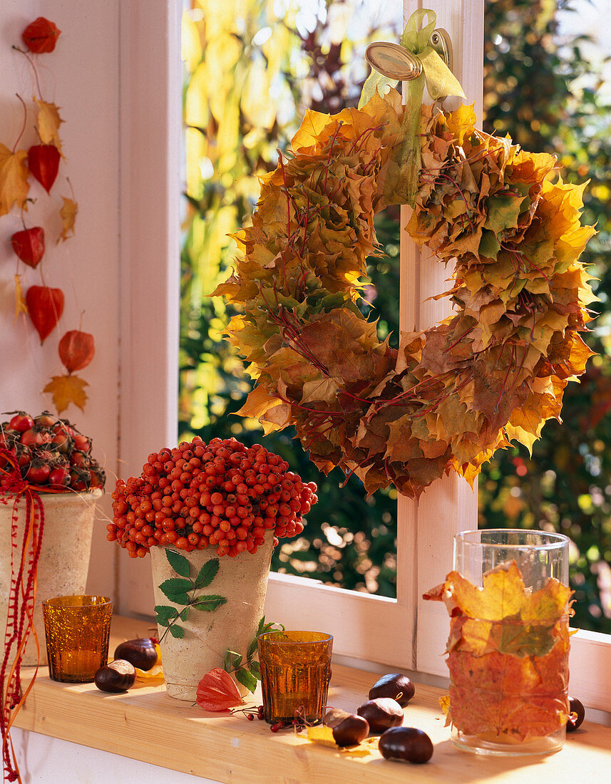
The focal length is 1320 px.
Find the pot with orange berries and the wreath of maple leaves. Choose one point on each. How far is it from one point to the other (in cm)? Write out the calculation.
Pot with orange berries: at (209, 547), depth: about 107.1 cm
Wreath of maple leaves: at (443, 360), depth: about 103.9 cm
Difference across the image: about 24.0 cm
Depth difference = 107.1 - 103.9 = 3.2 cm
Total distance = sqrt(difference across the image^2 + depth difference^2) = sqrt(24.0^2 + 3.2^2) = 24.2 cm
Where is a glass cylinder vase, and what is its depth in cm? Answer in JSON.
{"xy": [509, 642], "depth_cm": 95.6}
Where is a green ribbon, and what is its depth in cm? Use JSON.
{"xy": [413, 100], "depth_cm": 107.1}
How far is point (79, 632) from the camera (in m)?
1.129
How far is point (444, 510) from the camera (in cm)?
113.8
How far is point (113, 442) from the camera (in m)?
1.395
